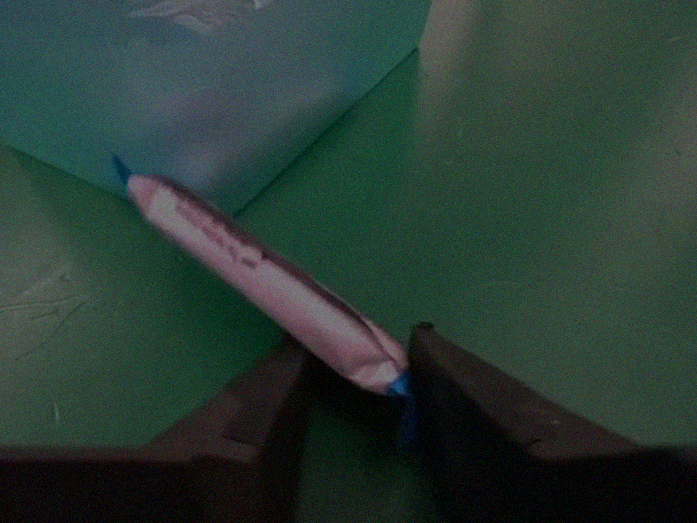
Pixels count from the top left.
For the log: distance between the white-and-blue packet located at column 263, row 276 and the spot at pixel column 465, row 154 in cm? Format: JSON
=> {"result_cm": 9.7}
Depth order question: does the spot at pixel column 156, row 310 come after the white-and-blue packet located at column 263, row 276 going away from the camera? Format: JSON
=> {"result": true}
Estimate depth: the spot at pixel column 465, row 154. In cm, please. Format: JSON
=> {"result_cm": 16.1}
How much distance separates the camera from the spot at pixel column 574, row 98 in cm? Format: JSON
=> {"result_cm": 18.8}
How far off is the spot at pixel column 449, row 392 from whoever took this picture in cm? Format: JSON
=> {"result_cm": 8.1}
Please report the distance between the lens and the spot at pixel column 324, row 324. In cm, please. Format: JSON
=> {"result_cm": 8.8}
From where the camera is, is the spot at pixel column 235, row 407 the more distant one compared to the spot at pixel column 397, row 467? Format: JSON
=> {"result": false}
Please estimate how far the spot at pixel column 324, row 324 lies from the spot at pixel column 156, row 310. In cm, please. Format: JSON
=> {"result_cm": 5.1}
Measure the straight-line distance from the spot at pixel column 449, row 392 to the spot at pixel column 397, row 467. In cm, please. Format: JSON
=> {"result_cm": 2.4}
